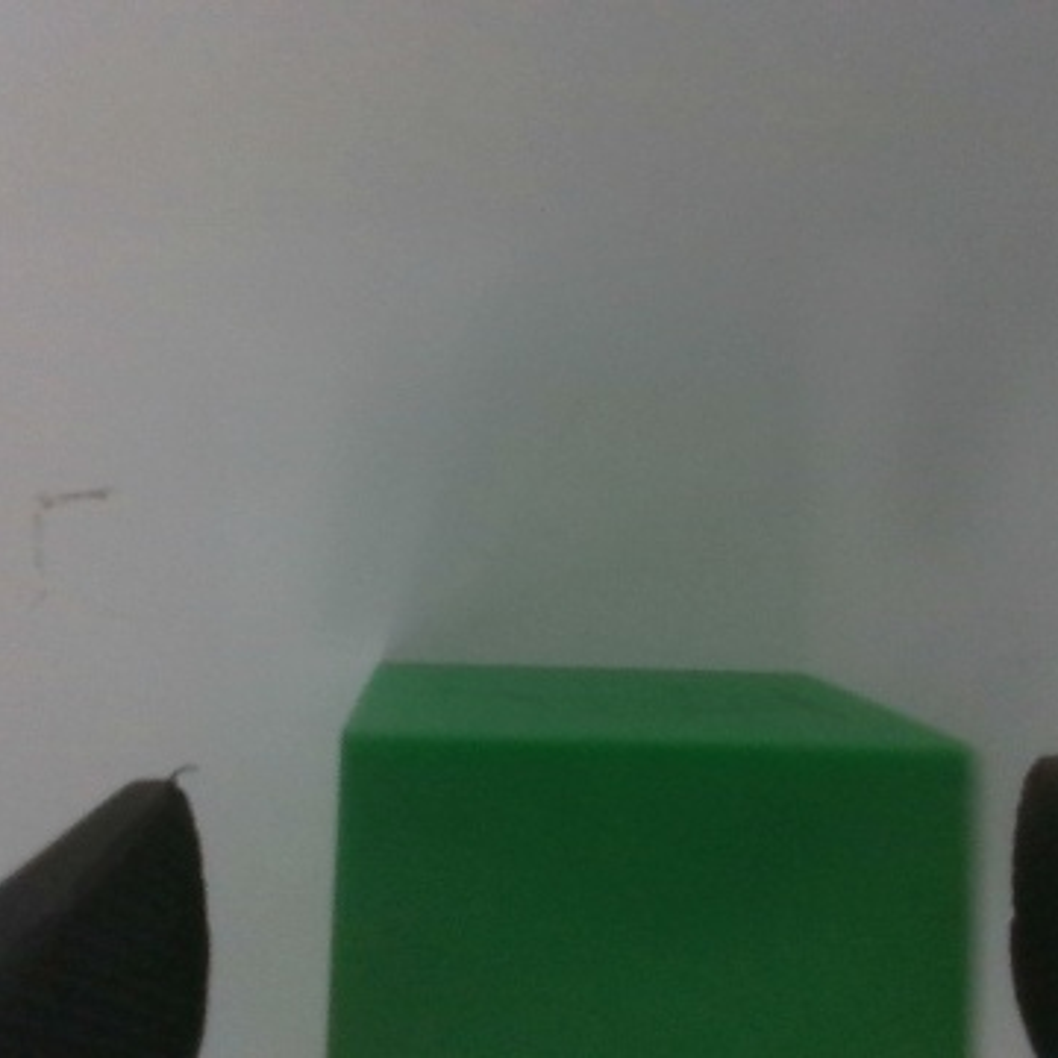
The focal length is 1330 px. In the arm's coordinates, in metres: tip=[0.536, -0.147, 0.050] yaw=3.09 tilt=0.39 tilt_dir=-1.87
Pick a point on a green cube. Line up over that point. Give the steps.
Green cube: at (656, 850)
Where the gripper would land: (617, 855)
Error right in the image ≈ 0.002 m
Error up in the image ≈ 0.002 m
Image right, in the arm's axes = (cos(yaw), sin(yaw)) = (cos(3.09), sin(3.09)) = (-0.999, 0.052)
Image up, in the arm's axes = (-sin(yaw), cos(yaw)) = (-0.052, -0.999)
Move = error right * image right + error up * image up = 0.002 * (-0.999, 0.052) + 0.002 * (-0.052, -0.999) = (-0.002, -0.002) m
Target = tip + move = (0.536, -0.147) + (-0.002, -0.002) = (0.534, -0.149) m
Distance to move = sqrt((-0.002)^2 + (-0.002)^2) = 0.003 m
Lined up to begin with (within 0.02 m)? 0.003 < 0.02, so yes
